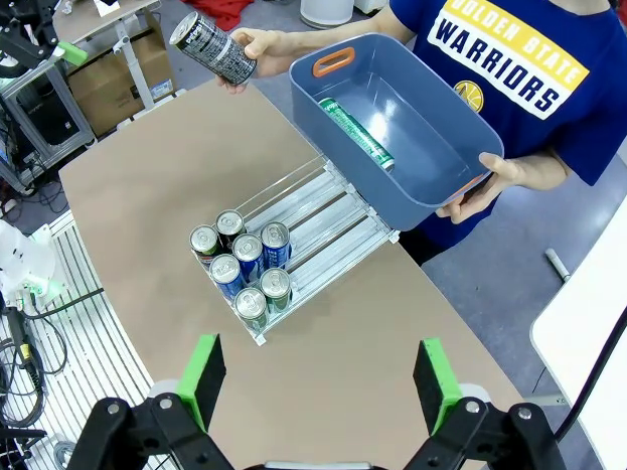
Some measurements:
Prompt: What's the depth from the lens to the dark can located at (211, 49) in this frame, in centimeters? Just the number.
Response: 42.2

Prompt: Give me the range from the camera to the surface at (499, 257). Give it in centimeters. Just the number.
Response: 181.5

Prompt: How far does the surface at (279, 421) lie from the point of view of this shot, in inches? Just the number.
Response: 24.6

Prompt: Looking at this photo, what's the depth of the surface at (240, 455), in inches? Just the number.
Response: 23.3

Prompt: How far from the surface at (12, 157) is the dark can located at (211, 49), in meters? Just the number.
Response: 2.025

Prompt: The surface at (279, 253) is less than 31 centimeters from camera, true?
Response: No

